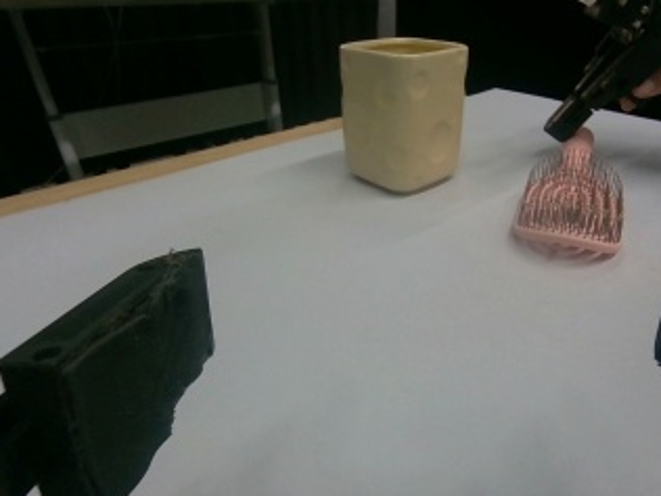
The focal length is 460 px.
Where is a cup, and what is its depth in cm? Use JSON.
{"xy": [402, 72], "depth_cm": 32.2}
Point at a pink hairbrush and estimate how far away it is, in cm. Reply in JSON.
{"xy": [567, 218], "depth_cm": 30.1}
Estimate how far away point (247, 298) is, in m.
0.259
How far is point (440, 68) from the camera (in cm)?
33.7
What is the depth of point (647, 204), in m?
0.371
